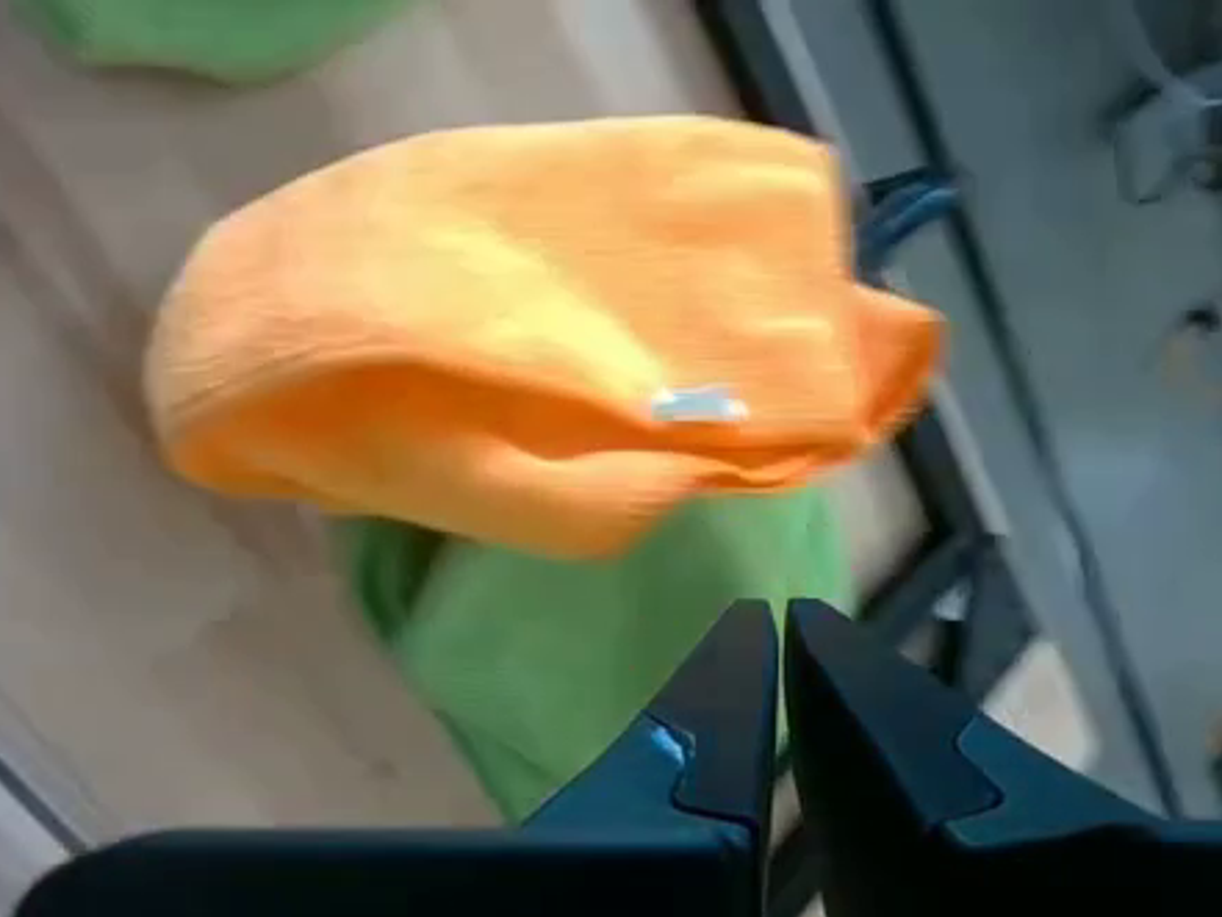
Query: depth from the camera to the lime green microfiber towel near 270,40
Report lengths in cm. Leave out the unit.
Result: 23.9
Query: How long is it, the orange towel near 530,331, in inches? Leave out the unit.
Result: 7.7
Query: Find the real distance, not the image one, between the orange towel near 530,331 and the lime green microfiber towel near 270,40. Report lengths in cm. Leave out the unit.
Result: 11.1
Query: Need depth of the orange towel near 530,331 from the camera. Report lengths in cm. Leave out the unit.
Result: 22.1
